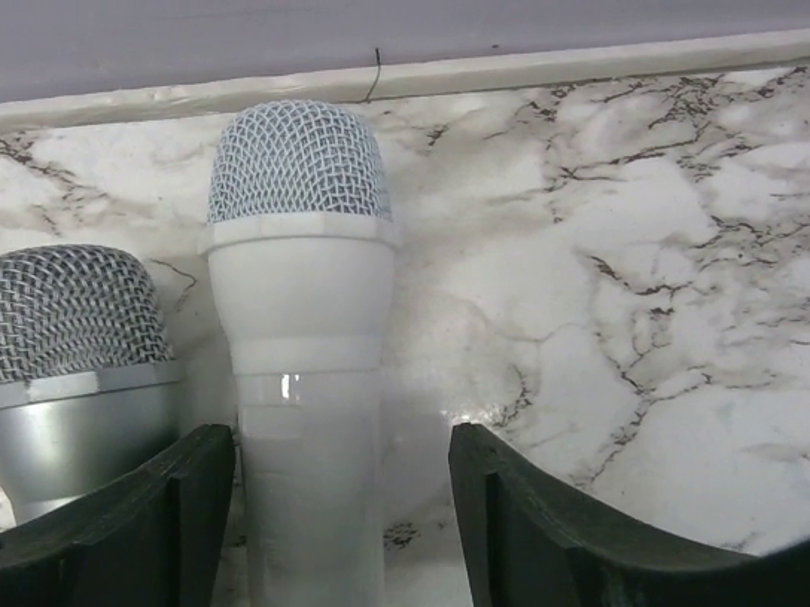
Operator: In standard pixel coordinates, does the white microphone at (300, 241) have a smaller x-coordinate than the silver microphone at (72, 372)?
[1] yes [2] no
Robot: 2
Operator: If someone viewed this photo upside down, would the silver microphone at (72, 372) look lower than the white microphone at (300, 241) to them?
[1] yes [2] no
Robot: 2
Operator: If the arm is centered on the silver microphone at (72, 372) and needs to be centered on the white microphone at (300, 241), does it move left or right in the camera view?
[1] right [2] left
Robot: 1
Operator: If this photo were turned upside down, which would then appear higher in it: the white microphone at (300, 241) or the silver microphone at (72, 372)?
[1] the white microphone [2] the silver microphone
Robot: 2
